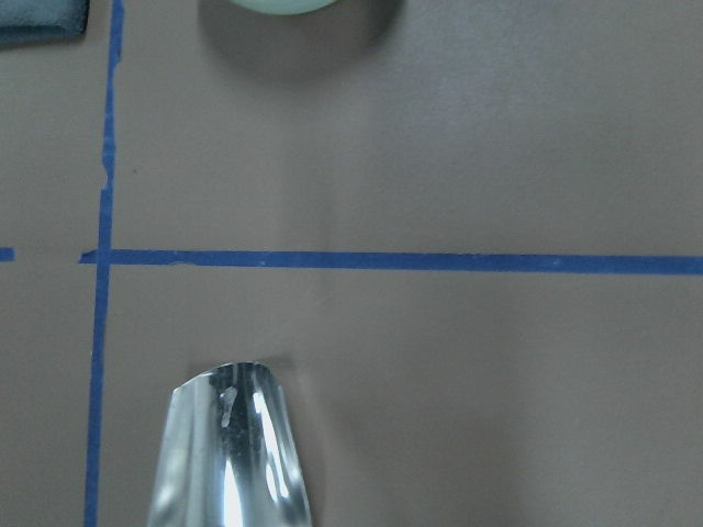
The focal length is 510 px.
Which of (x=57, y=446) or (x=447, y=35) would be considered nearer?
(x=447, y=35)

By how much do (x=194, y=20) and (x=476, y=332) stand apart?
0.270 m

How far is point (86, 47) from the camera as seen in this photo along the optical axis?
35.2 cm

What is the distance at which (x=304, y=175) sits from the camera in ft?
1.034

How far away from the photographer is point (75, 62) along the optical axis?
0.354m

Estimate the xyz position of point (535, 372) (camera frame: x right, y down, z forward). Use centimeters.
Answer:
(10.1, 6.2, 28.2)

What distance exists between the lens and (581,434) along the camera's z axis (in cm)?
27.6

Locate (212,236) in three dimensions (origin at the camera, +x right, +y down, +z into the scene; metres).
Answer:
(-0.090, -0.016, 0.326)

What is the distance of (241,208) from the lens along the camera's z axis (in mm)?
323

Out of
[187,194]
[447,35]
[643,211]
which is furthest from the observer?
[187,194]

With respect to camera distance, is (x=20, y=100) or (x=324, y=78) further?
(x=20, y=100)

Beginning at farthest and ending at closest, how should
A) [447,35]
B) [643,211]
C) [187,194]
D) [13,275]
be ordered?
[13,275], [187,194], [447,35], [643,211]

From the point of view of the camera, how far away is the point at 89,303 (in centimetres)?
34.4

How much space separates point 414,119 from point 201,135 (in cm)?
13.8

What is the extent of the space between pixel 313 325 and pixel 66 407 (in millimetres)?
184

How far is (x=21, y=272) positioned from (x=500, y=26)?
35.5cm

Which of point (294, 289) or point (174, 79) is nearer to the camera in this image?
point (294, 289)

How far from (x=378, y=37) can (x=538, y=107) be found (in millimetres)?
104

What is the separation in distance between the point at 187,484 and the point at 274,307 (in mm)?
116

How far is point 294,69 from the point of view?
32.0cm

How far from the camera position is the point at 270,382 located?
309 millimetres

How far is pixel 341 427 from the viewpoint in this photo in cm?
30.3

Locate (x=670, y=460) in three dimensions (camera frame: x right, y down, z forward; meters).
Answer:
(0.167, 0.105, 0.266)
